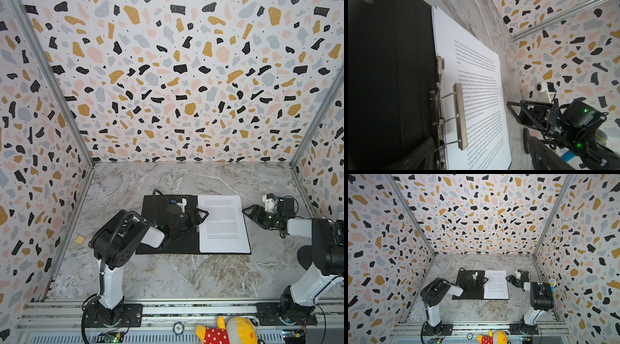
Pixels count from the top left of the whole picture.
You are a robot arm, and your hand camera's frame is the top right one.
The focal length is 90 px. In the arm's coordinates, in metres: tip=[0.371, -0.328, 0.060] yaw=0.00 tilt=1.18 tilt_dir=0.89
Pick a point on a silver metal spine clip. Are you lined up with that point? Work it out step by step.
Silver metal spine clip: pixel (460, 116)
Where the gripper would land if lowered vertically: (452, 140)
Offset right in the picture ≈ -0.010 m (measured parallel to the ground, though from here the point appears right of the landing spot)
Offset up in the picture ≈ 0.025 m
Picture right, in the arm's axes = (cos(yaw), sin(yaw)) = (cos(0.00), sin(0.00)) = (1.000, 0.000)
Picture up, in the arm's axes = (-sin(yaw), cos(yaw)) = (0.000, 1.000)
Move = offset right × picture right + offset up × picture up = -0.010 × (1.000, 0.000) + 0.025 × (0.000, 1.000) = (-0.010, 0.025) m
Target = tip + move = (0.371, -0.328) + (-0.010, 0.025) = (0.361, -0.303) m
Length of the move = √((-0.010)² + 0.025²) = 0.027 m
Lined up (within 0.02 m)? 0.027 ≥ 0.02, so no
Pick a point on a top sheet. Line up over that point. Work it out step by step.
Top sheet: pixel (477, 82)
Where the gripper would land if lowered vertically: (452, 140)
Offset right in the picture ≈ 0.052 m
Offset up in the picture ≈ 0.090 m
Picture right, in the arm's axes = (cos(yaw), sin(yaw)) = (cos(0.00), sin(0.00)) = (1.000, 0.000)
Picture up, in the arm's axes = (-sin(yaw), cos(yaw)) = (0.000, 1.000)
Move = offset right × picture right + offset up × picture up = 0.052 × (1.000, 0.000) + 0.090 × (0.000, 1.000) = (0.052, 0.090) m
Target = tip + move = (0.371, -0.328) + (0.052, 0.090) = (0.423, -0.238) m
Length of the move = √(0.052² + 0.090²) = 0.104 m
Lined up before moving (within 0.02 m)? 0.104 ≥ 0.02, so no
